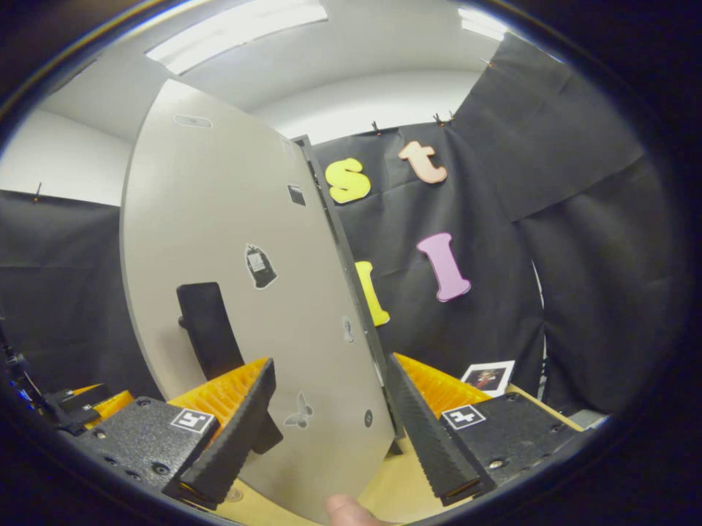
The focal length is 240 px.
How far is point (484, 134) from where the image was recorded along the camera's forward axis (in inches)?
33.45

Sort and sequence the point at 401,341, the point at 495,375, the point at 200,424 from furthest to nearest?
the point at 401,341 → the point at 495,375 → the point at 200,424

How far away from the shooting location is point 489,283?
908mm

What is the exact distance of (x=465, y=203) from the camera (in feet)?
3.121

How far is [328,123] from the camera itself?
3.575ft

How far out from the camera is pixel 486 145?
875 mm

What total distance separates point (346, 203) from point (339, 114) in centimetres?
65.9

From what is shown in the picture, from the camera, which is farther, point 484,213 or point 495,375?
point 484,213

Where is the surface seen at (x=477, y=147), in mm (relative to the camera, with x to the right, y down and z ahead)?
(632, -645, 928)

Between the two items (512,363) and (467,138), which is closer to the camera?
(512,363)

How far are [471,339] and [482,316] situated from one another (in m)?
0.116

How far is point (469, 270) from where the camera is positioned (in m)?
0.917

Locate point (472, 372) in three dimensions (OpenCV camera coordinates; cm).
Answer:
(43.6, 40.2, 67.0)

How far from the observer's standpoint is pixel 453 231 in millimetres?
938

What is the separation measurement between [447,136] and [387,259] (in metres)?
0.803

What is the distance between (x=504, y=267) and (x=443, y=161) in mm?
595

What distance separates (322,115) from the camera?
1.114 metres

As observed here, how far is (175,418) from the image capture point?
51mm

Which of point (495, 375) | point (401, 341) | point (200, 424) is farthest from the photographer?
point (401, 341)

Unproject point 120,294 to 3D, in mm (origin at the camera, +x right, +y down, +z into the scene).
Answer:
(-918, 117, 623)

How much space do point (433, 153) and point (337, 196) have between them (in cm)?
52.8

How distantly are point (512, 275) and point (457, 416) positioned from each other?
1083 millimetres

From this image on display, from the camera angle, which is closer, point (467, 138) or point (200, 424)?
point (200, 424)
